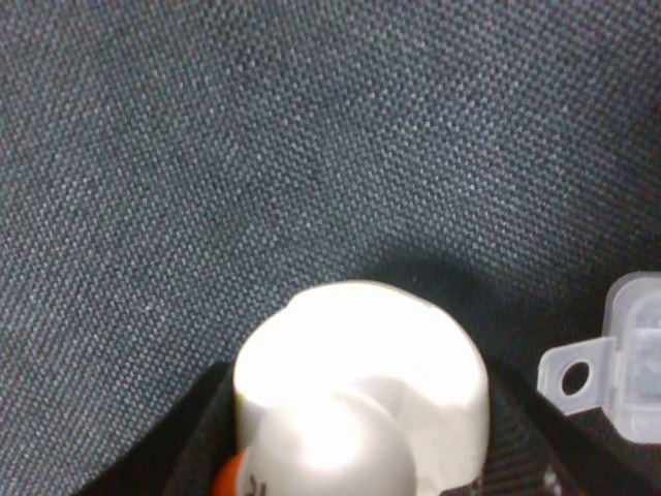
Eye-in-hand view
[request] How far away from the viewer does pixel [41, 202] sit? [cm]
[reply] around 14.2 cm
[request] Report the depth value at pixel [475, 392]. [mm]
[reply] around 100 mm
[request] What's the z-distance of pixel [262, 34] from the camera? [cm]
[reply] around 13.1 cm
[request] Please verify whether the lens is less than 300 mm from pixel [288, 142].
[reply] yes
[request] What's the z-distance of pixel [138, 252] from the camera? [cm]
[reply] around 14.4 cm
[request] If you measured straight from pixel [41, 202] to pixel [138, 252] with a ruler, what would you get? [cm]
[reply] around 2.4 cm
